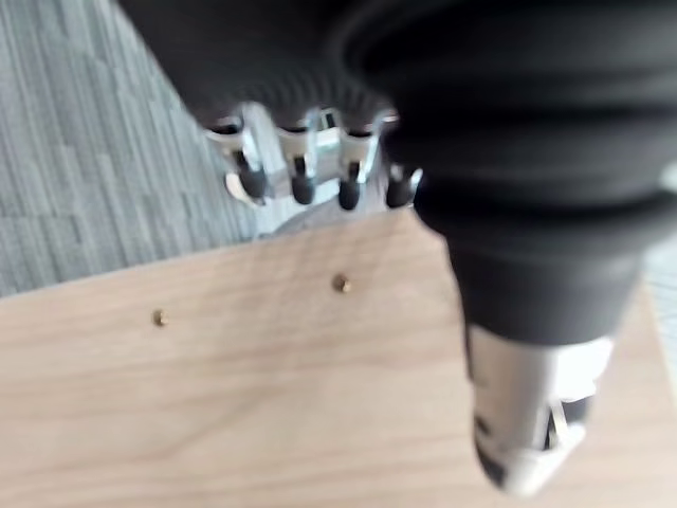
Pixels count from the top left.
(1) The spot at (582, 168) is it farther from camera than the spot at (156, 82)? Return JSON.
Solution: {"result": false}
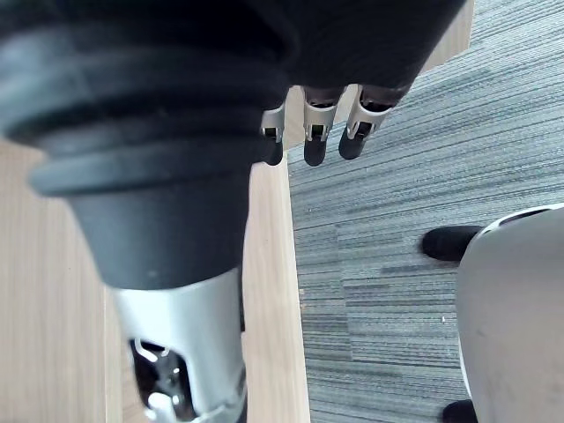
(2) The spot at (358, 301) is it farther from camera than the spot at (234, 276)? Return JSON.
Solution: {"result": true}
